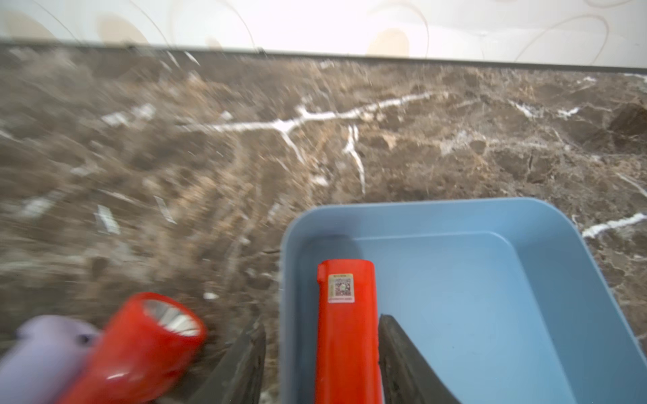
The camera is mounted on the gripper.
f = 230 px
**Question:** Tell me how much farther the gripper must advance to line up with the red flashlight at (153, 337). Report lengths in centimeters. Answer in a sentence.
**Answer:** Along the gripper's pointing direction, the red flashlight at (153, 337) lies ahead of the fingertips by 0.9 centimeters.

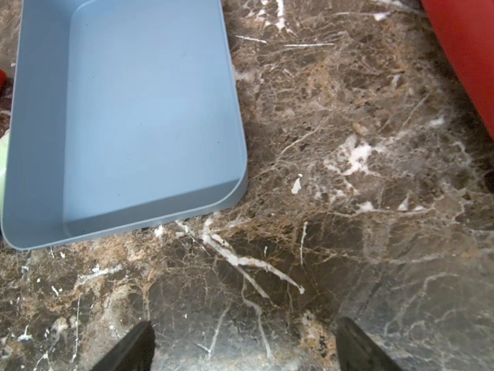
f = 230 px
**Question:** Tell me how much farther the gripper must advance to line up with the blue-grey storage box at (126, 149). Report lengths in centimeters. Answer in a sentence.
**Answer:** Along the gripper's pointing direction, the blue-grey storage box at (126, 149) lies ahead of the fingertips by 14.0 centimeters.

